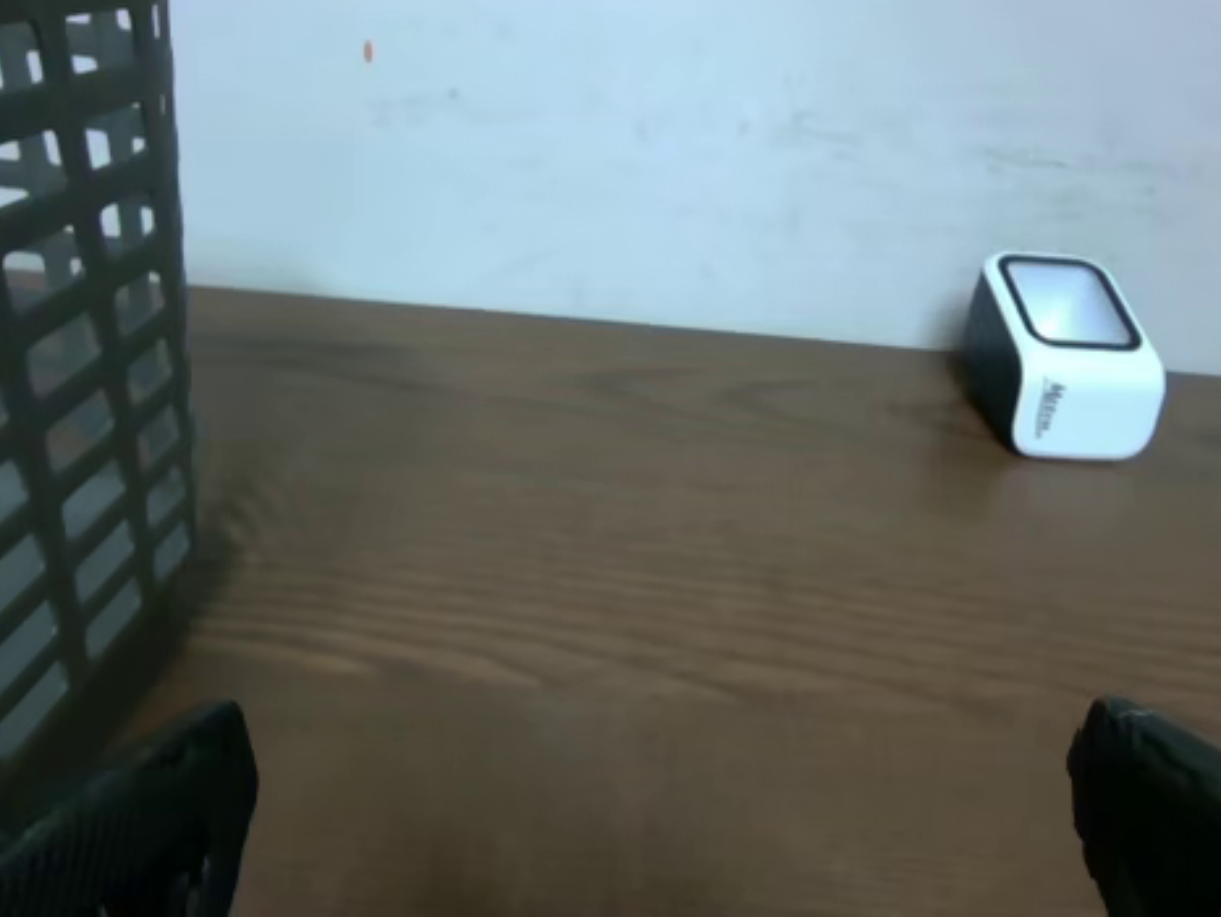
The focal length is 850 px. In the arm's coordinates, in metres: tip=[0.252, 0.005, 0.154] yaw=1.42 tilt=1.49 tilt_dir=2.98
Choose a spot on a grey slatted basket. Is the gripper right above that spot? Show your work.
Grey slatted basket: pixel (1, 365)
Where the gripper would land: below the image
Offset right in the image ~ -0.148 m
Offset up in the image ~ 0.111 m
Image right, in the arm's axes = (cos(yaw), sin(yaw)) = (cos(1.42), sin(1.42)) = (0.150, 0.989)
Image up, in the arm's axes = (-sin(yaw), cos(yaw)) = (-0.989, 0.150)
Move = offset right * image right + offset up * image up = -0.148 * (0.150, 0.989) + 0.111 * (-0.989, 0.150) = (-0.132, -0.130) m
New position = tip + move = (0.252, 0.005) + (-0.132, -0.130) = (0.120, -0.125) m
Distance to move = sqrt((-0.132)**2 + (-0.130)**2) = 0.185 m
Lined up (within 0.02 m)? 0.185 >= 0.02, so no
